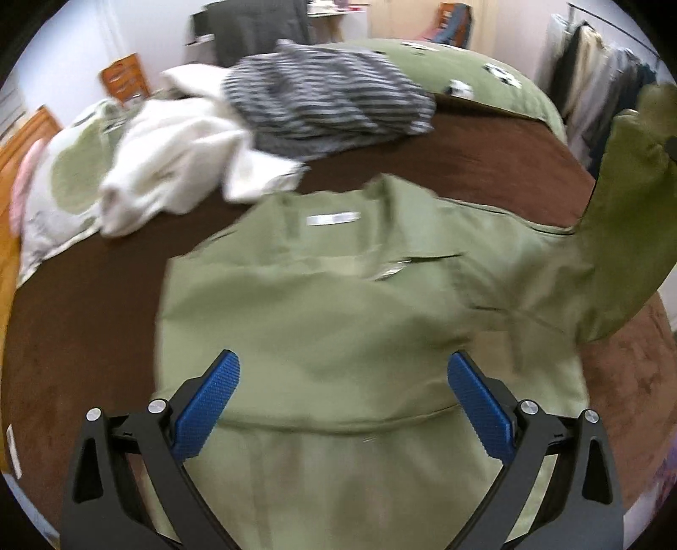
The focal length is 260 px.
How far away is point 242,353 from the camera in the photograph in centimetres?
27.0

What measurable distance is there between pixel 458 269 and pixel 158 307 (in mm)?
419

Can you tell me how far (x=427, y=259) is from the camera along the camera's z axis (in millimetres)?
311

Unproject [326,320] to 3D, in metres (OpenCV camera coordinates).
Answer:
(-0.015, 0.044, 0.283)

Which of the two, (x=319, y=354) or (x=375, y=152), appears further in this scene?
(x=375, y=152)

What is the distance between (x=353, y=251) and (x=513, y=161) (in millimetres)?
440

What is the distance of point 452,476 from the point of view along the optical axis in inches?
7.28

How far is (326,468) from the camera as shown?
20.6cm

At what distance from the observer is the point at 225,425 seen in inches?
9.00

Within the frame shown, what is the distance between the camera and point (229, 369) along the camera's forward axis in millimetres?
97

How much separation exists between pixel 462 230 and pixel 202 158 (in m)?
0.41

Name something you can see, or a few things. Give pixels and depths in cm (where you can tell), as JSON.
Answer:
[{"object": "striped grey garment", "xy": [322, 106], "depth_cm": 37.5}, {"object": "brown bed cover", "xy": [85, 330]}, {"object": "light green jacket", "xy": [339, 322], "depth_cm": 28.1}]

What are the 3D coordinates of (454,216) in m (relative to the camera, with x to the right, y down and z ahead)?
(0.164, -0.092, 0.343)

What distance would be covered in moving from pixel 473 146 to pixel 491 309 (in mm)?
394

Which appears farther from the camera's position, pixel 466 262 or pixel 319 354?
pixel 466 262

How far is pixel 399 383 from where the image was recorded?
243 millimetres

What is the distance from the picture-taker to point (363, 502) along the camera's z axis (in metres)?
0.18

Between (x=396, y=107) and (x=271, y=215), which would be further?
(x=396, y=107)
